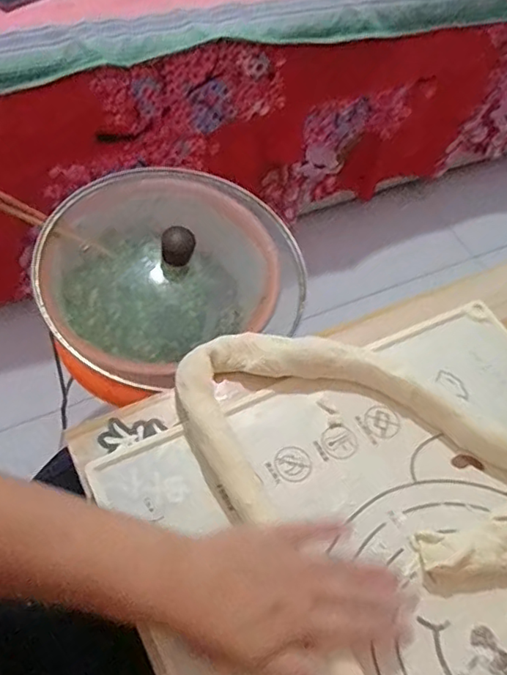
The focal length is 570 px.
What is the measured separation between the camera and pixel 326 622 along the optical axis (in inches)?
13.91

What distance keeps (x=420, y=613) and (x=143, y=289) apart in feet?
1.577

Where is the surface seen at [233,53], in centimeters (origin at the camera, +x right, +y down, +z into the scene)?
(-3.2, -42.8, 89.4)

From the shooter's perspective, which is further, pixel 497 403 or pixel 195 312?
pixel 195 312

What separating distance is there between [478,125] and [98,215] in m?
0.980

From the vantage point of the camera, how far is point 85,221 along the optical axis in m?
0.749

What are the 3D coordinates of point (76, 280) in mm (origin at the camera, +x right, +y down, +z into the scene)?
(-229, -72, 728)

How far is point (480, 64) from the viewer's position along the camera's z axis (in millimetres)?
1176

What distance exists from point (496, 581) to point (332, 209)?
3.417ft

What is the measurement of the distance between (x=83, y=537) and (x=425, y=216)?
1298 mm

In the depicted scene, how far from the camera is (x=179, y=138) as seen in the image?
96.9 centimetres

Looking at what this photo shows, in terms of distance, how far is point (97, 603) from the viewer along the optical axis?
313 mm

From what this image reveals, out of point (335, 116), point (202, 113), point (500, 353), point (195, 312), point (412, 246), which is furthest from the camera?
point (412, 246)

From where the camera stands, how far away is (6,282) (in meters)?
1.009

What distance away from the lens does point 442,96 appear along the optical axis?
1.197 meters

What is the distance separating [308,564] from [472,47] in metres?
1.092

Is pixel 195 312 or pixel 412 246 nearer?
pixel 195 312

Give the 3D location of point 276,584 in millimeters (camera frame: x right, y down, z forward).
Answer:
(14, 153, 346)

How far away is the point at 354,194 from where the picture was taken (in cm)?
134.8

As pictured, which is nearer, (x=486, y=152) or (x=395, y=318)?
(x=395, y=318)

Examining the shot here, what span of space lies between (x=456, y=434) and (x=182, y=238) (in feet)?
1.176

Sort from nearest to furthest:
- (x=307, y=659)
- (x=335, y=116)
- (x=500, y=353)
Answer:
(x=307, y=659), (x=500, y=353), (x=335, y=116)

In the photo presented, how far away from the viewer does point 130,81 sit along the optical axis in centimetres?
84.7
